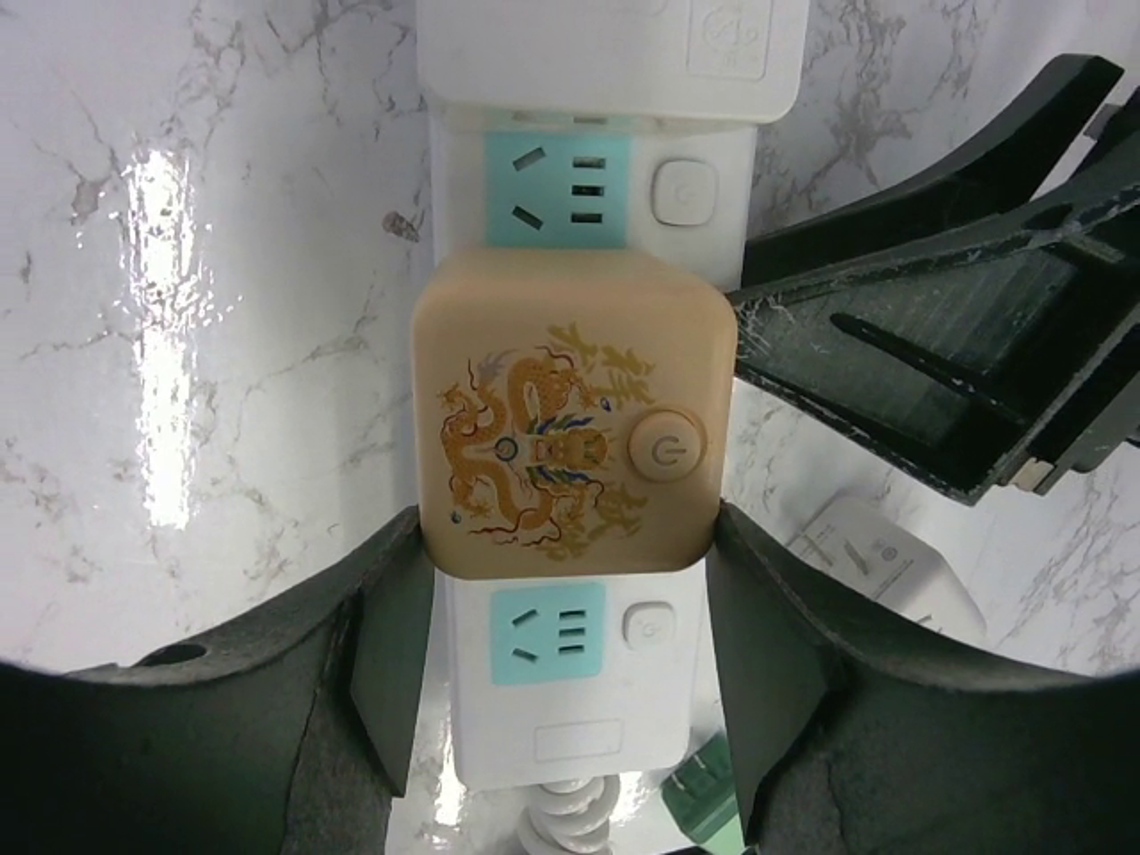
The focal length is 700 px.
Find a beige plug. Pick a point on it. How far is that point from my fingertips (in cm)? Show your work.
Where the fingertips would meet: at (572, 517), depth ≈ 14.9 cm
Beige plug: at (572, 369), depth ≈ 11.8 cm
Ahead = object depth - fingertip depth = 11.8 - 14.9 = -3.1 cm
Right of the fingertips ≈ 0.0 cm
Down from the fingertips ≈ -2.9 cm
Distance = sqrt(ahead^2 + right^2 + down^2) = sqrt((-3.1)^2 + 0.0^2 + (-2.9)^2) = 4.2 cm
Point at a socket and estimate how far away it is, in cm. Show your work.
Location: (547, 627)
Edge pixels: (492, 636), (602, 632)
Size in pixels = sqrt((602 - 492)^2 + (636 - 632)^2) = 110 px
True size ≈ 3.1 cm
Depth = focal length * true size / size in pixels = 700 * 3.1 / 110 = 19.7 cm
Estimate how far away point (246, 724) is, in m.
0.06
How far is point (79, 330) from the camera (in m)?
0.17
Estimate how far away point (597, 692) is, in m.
0.20
